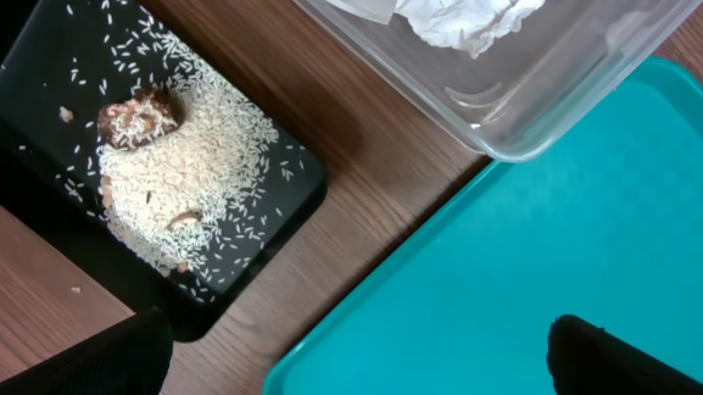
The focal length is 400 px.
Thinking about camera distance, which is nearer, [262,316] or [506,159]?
[506,159]

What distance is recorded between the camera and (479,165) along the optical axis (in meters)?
0.297

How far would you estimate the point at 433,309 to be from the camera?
323 mm

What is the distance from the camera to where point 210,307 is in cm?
33.9

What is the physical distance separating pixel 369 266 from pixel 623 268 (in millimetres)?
197

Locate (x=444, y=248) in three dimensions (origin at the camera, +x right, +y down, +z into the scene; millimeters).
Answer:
(73, 40, 311)

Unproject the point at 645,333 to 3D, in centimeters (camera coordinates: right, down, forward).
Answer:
(23.5, 10.9, 30.9)

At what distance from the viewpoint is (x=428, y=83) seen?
0.282 meters

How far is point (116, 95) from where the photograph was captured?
0.311 m

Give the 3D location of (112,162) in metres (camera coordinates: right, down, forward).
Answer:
(-0.192, -0.028, 0.320)

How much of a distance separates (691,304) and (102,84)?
19.31 inches

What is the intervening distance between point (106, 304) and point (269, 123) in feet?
0.729

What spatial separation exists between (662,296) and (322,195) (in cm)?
27.8

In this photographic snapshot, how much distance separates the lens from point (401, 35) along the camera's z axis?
277 mm

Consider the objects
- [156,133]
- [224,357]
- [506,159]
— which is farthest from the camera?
[224,357]

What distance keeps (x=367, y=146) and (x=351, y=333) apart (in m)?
0.157

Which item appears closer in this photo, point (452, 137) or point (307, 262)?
point (452, 137)

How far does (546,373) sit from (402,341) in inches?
4.82

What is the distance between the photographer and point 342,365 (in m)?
0.343

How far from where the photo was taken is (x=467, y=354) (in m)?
0.329

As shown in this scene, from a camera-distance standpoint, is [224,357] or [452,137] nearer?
[452,137]

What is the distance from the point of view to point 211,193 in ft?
1.042

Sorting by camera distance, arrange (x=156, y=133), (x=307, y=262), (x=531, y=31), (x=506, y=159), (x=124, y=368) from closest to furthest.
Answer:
(x=124, y=368) < (x=506, y=159) < (x=531, y=31) < (x=156, y=133) < (x=307, y=262)
